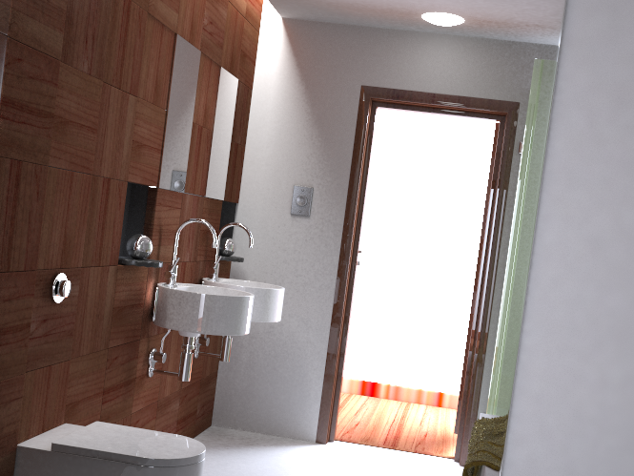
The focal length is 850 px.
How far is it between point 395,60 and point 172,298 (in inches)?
33.0

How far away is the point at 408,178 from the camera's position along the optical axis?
6.98ft

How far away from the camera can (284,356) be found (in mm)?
2176

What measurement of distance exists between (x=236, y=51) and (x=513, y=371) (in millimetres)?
1076

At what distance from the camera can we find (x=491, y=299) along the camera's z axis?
2089mm

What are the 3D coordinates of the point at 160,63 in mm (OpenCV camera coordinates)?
(-405, -453, 2241)

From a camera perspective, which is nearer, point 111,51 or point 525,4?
point 525,4

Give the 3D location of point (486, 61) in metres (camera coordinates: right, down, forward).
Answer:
(0.42, -0.44, 2.10)

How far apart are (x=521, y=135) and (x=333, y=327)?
674mm

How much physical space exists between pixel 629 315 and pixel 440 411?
1.72 ft

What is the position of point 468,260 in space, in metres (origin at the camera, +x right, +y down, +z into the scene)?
(0.38, 0.06, 2.10)

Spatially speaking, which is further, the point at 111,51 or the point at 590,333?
the point at 111,51

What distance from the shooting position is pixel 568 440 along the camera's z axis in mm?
2071

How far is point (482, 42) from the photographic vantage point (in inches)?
82.6

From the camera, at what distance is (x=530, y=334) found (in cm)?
209

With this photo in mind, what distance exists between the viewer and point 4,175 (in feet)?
7.59

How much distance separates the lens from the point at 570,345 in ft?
6.80

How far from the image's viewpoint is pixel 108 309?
7.42ft

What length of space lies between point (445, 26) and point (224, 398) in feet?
3.62

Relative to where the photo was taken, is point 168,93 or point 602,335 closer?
point 602,335

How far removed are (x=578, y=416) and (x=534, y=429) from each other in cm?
11
